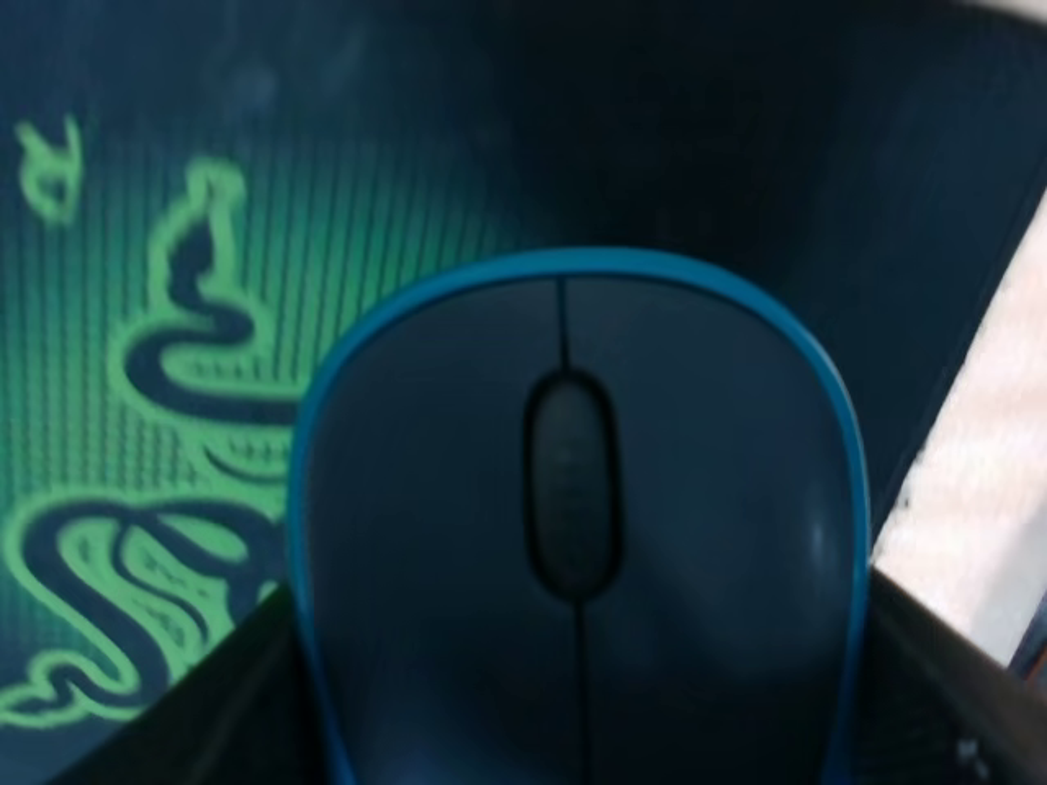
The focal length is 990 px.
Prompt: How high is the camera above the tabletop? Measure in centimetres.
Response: 18.3 cm

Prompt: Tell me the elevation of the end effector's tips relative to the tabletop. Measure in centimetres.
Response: 9.1 cm

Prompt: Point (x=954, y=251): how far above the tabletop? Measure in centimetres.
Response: 0.0 cm

